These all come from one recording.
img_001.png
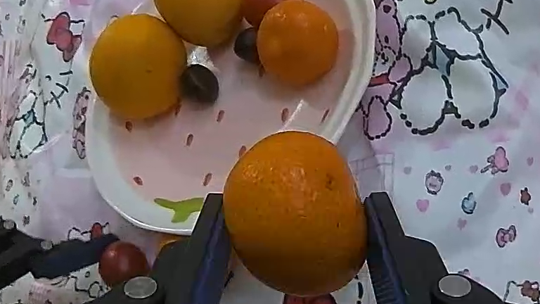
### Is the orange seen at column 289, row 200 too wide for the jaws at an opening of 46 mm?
nope

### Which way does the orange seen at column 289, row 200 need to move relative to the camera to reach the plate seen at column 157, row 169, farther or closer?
farther

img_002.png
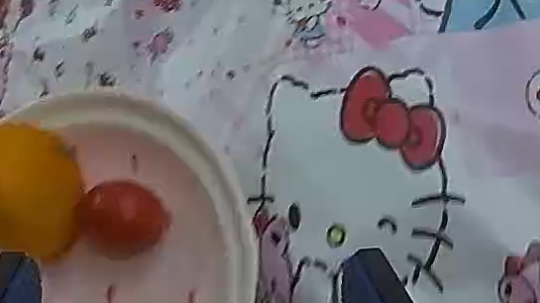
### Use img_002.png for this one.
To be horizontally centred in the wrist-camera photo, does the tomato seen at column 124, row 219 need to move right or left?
right

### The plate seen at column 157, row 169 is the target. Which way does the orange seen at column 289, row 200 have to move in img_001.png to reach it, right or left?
left

